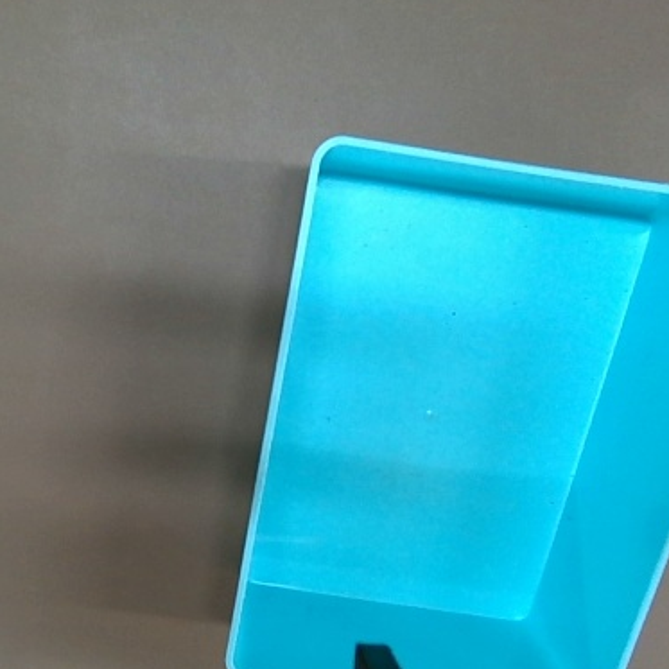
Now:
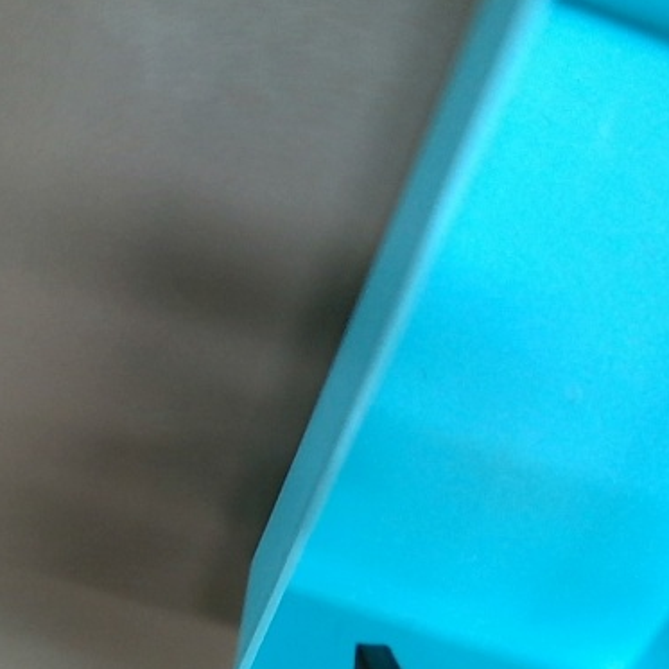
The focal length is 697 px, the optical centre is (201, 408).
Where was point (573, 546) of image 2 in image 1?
[464, 520]
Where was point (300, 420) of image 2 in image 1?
[252, 463]
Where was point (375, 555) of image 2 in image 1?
[326, 551]
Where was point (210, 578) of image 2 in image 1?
[213, 588]
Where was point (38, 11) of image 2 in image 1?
[35, 233]
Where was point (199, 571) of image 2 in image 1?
[204, 584]
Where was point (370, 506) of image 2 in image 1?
[314, 516]
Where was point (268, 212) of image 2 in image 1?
[202, 330]
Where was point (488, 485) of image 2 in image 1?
[393, 486]
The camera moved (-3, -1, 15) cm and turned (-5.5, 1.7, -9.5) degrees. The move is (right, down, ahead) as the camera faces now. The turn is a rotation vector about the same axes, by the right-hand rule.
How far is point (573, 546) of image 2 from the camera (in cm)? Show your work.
Match in image 1: (464, 520)
Lens distortion: small
With the camera's turn undone = (464, 520) rotated by (5.5, -1.7, 9.5) degrees = (421, 491)
Shift in x = 421 - 573 = -152 px
Pixels from centre = 421 - 201 = 220 px
Depth = (focal length * move right - pixels from centre * move ahead) / shift = (697 * (-3) - 220 * 15) / (-152) = (-2091 - 3300) / (-152) = -5391 / (-152) = 35.5 cm
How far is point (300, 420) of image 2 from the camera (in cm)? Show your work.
Match in image 1: (252, 463)
Lens distortion: small
With the camera's turn undone = (252, 463) rotated by (5.5, -1.7, 9.5) degrees = (227, 402)
Shift in x = 227 - 300 = -73 px
Pixels from centre = 227 - 201 = 26 px
Depth = (focal length * move right - pixels from centre * move ahead) / shift = (697 * (-3) - 26 * 15) / (-73) = (-2091 - 390) / (-73) = -2481 / (-73) = 34.0 cm
